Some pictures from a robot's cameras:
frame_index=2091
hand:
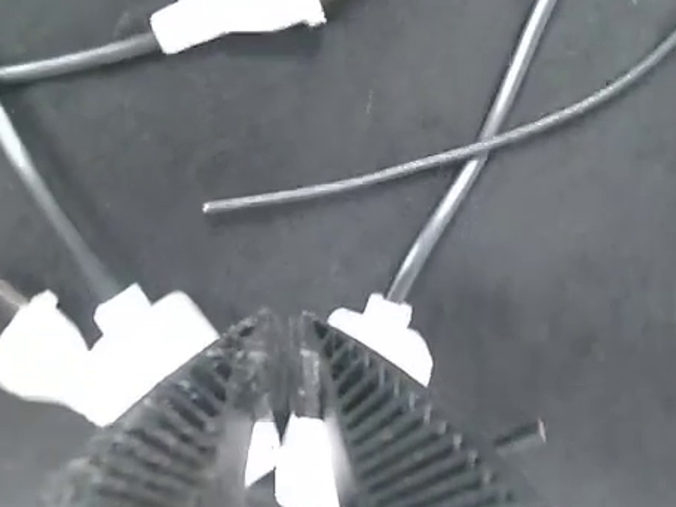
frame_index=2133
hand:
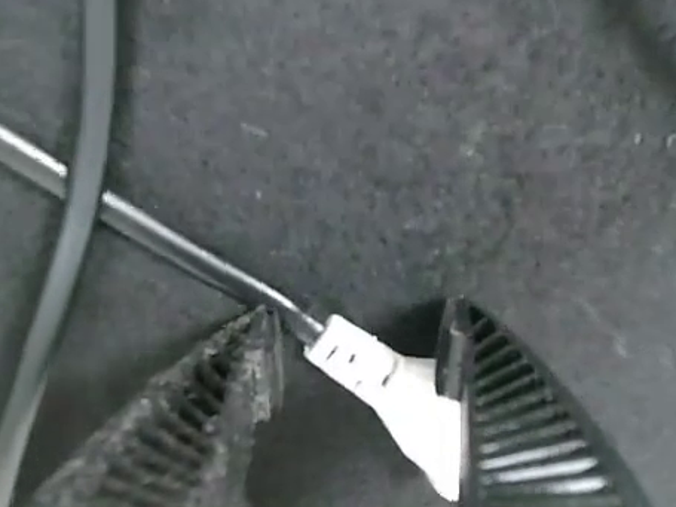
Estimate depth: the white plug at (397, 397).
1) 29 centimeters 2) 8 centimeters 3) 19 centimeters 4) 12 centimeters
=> 4)
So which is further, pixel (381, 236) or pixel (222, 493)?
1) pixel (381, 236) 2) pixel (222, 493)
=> 1)
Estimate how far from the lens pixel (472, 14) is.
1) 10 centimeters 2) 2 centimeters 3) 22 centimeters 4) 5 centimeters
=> 1)
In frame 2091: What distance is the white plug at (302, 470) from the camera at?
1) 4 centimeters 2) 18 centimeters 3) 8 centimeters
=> 2)
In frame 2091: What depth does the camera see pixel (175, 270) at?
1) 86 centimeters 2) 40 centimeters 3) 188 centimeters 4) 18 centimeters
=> 4)
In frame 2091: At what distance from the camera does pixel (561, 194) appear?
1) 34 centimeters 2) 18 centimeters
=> 2)
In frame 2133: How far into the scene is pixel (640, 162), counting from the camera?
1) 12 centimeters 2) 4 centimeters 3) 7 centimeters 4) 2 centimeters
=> 1)
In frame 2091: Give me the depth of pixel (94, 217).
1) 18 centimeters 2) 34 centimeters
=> 1)
